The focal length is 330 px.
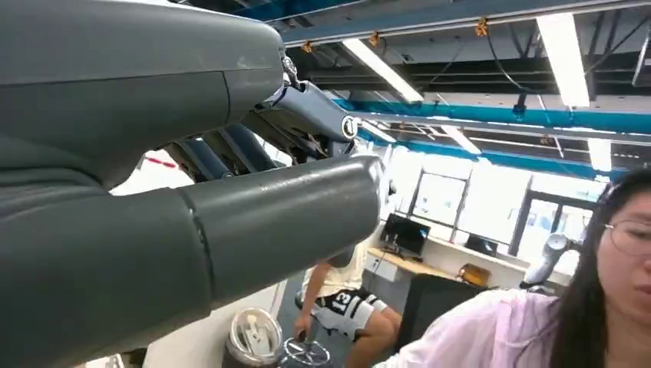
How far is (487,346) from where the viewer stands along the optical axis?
533mm

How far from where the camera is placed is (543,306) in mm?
535

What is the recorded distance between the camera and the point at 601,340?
483 mm

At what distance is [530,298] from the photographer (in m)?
0.55

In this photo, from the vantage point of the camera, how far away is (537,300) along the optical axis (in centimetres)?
54.5

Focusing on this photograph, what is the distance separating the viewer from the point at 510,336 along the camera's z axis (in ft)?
1.70

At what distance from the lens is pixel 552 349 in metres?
0.49
